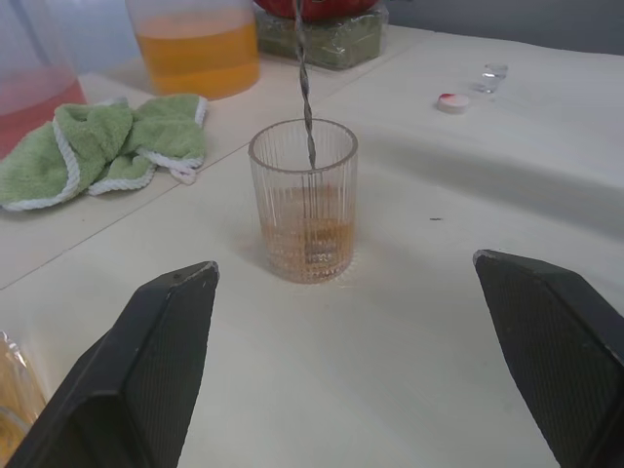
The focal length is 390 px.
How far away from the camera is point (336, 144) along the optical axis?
251 mm

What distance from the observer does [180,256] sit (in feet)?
0.993

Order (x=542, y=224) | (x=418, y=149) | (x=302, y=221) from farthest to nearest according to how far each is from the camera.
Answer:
(x=418, y=149) > (x=542, y=224) > (x=302, y=221)

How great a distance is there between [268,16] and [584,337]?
2.090 ft

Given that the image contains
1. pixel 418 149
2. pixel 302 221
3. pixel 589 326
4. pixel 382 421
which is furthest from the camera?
pixel 418 149

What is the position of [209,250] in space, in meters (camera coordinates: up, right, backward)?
(-0.013, -0.082, -0.306)

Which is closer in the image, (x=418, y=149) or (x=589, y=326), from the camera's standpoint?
(x=589, y=326)

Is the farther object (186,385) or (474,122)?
(474,122)

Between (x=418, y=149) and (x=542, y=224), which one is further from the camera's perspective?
(x=418, y=149)

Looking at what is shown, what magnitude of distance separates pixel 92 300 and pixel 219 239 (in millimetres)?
102

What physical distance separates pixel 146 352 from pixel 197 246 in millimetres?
258

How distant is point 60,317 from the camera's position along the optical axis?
0.267m

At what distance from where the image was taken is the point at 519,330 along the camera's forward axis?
0.271 ft

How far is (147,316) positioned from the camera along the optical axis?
0.222 ft

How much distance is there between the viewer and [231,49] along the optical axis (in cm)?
48.5

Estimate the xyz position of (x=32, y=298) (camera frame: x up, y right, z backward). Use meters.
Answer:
(-0.048, -0.207, -0.282)

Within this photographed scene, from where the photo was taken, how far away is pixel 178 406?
72mm

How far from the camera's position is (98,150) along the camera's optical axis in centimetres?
36.2

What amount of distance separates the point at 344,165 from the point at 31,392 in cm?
22.4

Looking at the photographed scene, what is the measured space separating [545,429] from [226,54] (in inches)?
20.25

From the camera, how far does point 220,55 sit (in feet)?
1.579

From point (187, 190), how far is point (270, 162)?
14.1 centimetres

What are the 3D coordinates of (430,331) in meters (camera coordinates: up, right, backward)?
(-0.060, 0.074, -0.239)
